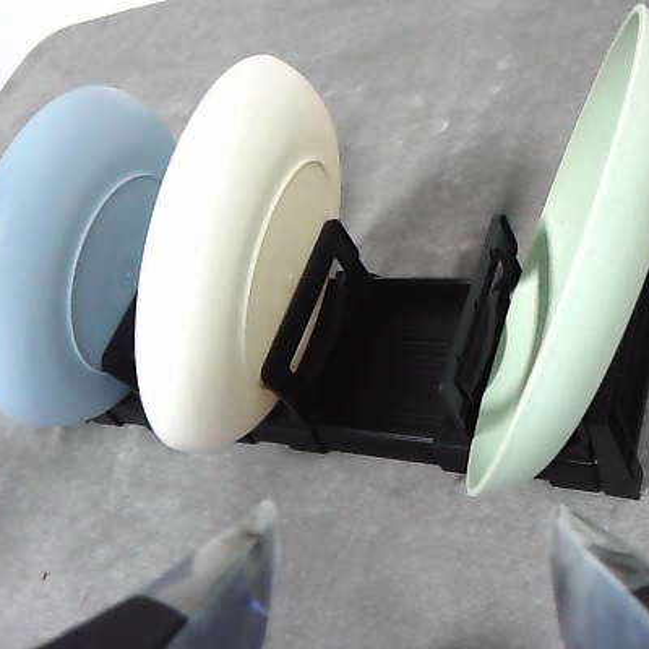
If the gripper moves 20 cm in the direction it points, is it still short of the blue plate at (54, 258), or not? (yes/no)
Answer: Yes
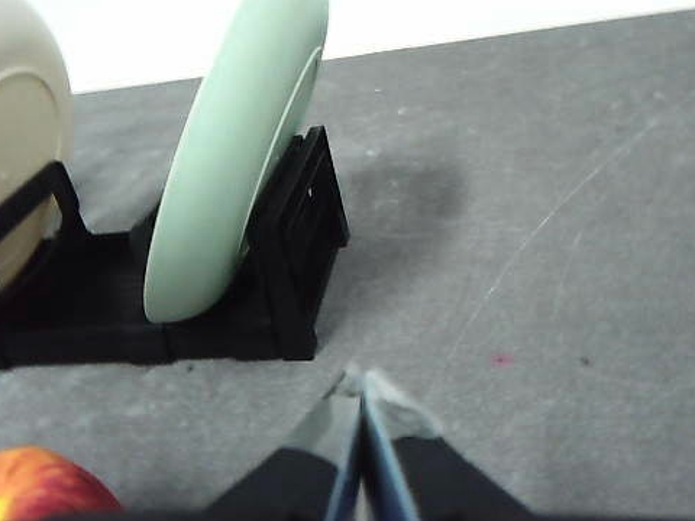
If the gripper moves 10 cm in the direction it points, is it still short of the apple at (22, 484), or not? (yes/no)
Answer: No
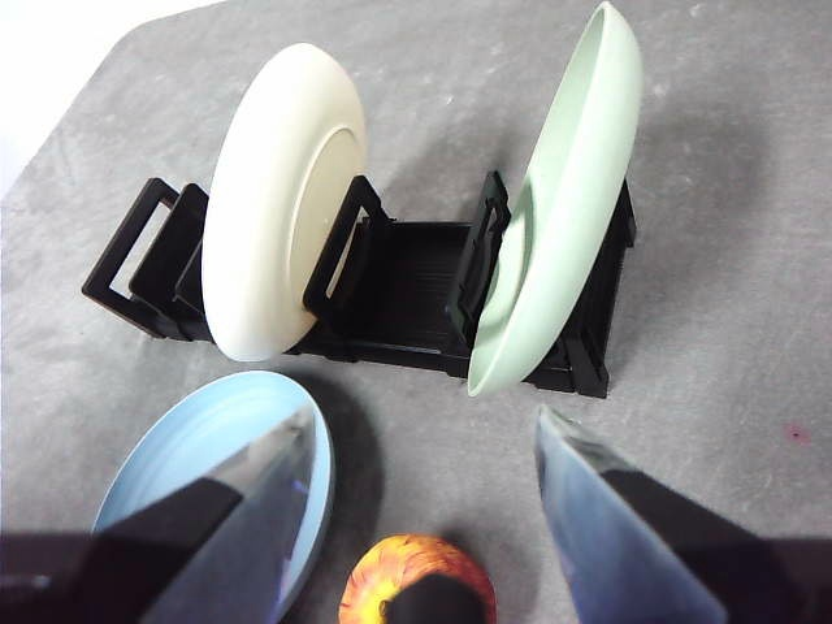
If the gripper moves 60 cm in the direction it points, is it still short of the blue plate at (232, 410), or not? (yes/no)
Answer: No
